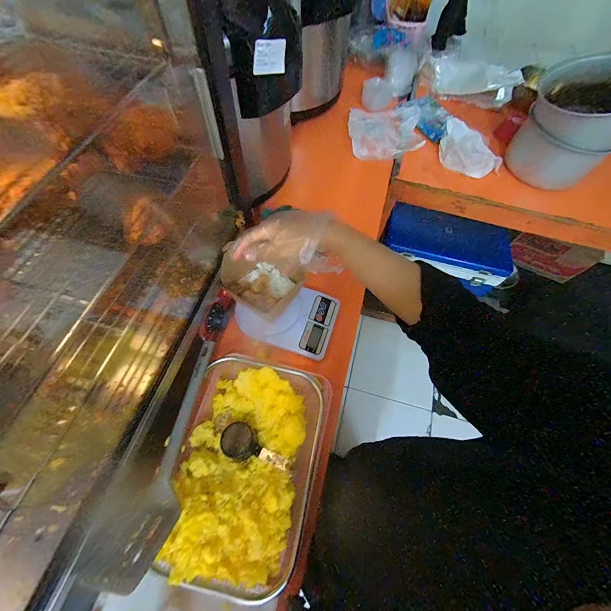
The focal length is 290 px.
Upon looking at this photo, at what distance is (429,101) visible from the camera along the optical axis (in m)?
0.930

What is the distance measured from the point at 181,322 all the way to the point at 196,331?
0.096 ft

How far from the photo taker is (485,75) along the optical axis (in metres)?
0.979

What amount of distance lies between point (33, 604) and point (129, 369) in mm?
248

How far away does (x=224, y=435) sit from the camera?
0.478m

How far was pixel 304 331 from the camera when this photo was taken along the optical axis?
565 mm

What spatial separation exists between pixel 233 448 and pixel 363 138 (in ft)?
2.872

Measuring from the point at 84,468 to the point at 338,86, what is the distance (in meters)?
1.117

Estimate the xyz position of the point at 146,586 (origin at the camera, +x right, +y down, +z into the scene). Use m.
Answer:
(-0.230, 0.405, 0.415)

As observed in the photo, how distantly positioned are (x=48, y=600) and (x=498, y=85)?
5.036 feet

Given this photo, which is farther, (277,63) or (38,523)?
(277,63)

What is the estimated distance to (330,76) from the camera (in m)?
0.866

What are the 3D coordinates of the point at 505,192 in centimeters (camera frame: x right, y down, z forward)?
(58.0, -32.7, 83.6)

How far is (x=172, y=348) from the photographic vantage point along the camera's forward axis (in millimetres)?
436

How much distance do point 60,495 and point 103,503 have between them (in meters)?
0.049

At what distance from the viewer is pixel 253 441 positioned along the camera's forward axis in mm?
479

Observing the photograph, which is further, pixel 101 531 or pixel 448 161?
pixel 448 161

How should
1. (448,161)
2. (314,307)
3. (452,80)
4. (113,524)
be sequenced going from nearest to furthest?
(113,524), (314,307), (448,161), (452,80)

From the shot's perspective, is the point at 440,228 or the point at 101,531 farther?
the point at 440,228

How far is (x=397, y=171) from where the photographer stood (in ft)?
2.622

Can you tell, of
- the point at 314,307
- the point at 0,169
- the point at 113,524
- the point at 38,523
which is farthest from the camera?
the point at 314,307

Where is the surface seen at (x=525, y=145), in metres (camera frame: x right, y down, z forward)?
(0.584, -0.425, 0.763)

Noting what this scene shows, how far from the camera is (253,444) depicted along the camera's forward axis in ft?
1.566
